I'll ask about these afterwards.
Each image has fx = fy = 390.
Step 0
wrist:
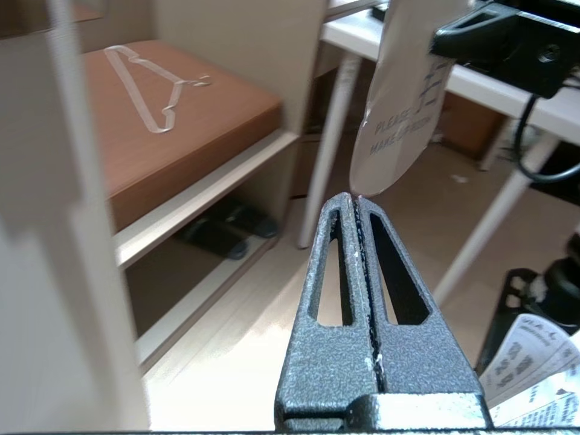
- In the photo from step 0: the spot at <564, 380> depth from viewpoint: 29.3 cm
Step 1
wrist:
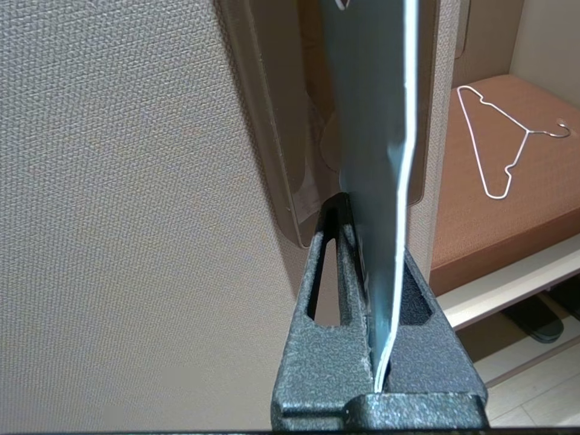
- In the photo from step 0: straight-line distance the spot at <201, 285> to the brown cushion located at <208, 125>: 45.8 cm
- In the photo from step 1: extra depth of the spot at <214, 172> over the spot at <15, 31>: 4.8 cm
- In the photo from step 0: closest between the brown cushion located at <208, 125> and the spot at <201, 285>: The brown cushion located at <208, 125>
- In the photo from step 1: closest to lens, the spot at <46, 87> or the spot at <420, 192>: The spot at <46, 87>
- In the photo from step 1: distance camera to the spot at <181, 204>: 16.9 cm
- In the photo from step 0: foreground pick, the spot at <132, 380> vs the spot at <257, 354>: The spot at <132, 380>
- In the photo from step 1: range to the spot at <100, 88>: 13.3 cm
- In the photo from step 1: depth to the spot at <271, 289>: 22.3 cm
